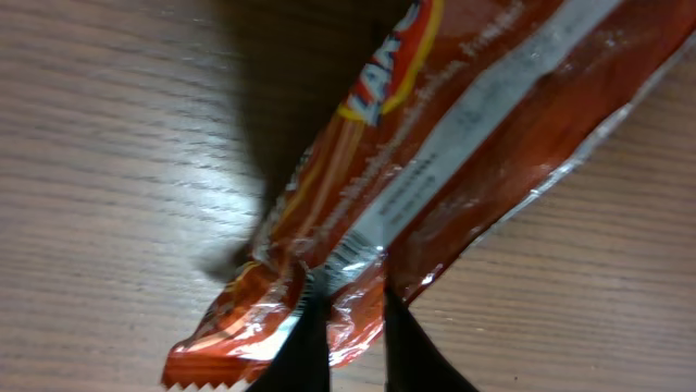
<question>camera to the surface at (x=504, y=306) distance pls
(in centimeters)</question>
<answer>12.5</answer>
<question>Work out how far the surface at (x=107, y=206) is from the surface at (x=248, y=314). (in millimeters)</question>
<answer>50</answer>
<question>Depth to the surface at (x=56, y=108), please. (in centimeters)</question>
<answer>8.4</answer>
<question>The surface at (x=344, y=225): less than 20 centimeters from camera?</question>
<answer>Yes</answer>
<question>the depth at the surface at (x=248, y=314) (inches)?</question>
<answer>4.0</answer>
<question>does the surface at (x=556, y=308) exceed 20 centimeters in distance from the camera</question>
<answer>No</answer>
